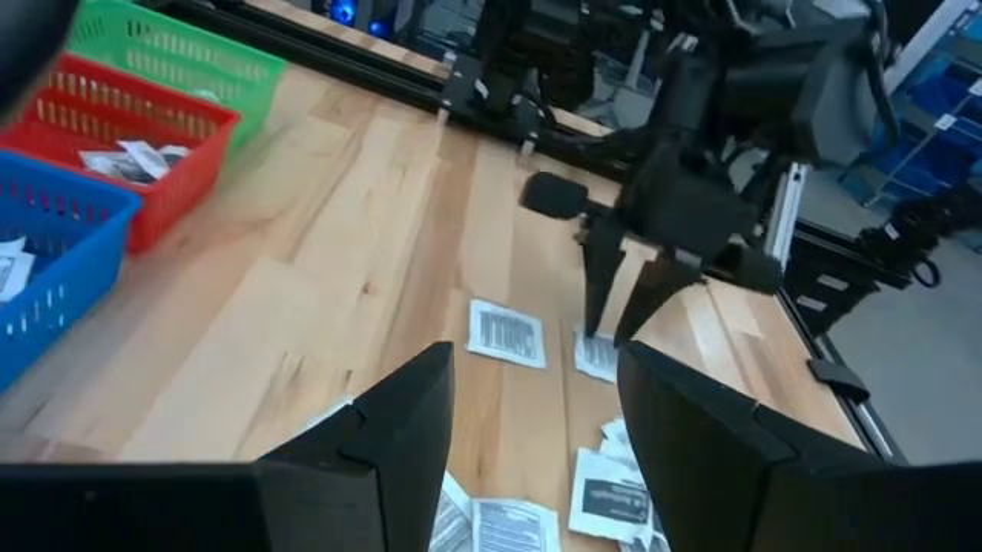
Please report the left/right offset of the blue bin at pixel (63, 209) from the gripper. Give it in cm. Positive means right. -23.6
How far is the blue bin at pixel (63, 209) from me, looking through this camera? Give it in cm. 25.7
